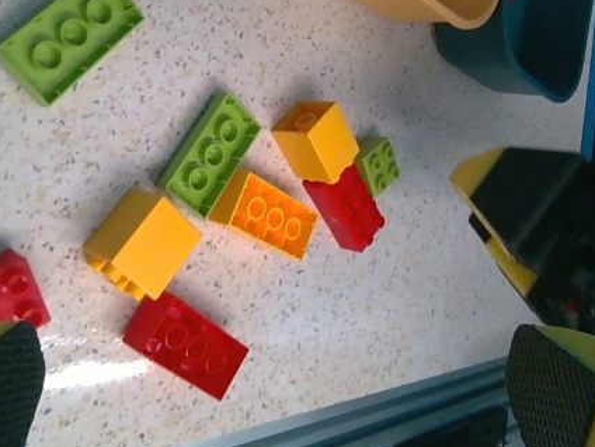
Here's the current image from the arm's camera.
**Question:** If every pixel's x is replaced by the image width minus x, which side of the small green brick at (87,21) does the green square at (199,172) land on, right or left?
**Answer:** Left.

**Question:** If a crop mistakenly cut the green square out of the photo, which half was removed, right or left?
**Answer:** Left.

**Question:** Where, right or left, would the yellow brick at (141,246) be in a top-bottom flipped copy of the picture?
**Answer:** Left.

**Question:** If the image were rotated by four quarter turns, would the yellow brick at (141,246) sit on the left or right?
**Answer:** Left.

